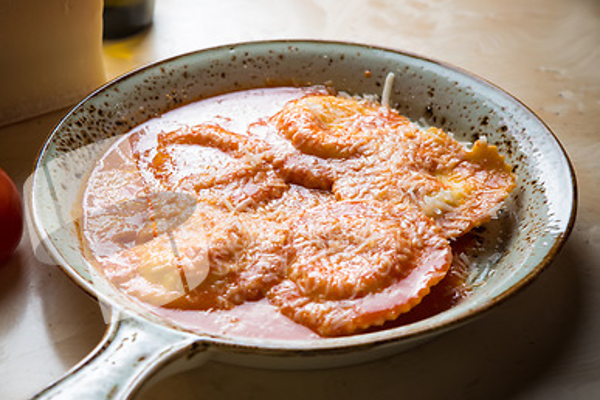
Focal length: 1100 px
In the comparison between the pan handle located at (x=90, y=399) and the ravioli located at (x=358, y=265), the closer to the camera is the pan handle.
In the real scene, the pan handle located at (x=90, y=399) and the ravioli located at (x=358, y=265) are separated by 135 mm, point to point.
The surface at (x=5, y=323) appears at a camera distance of 485 mm.
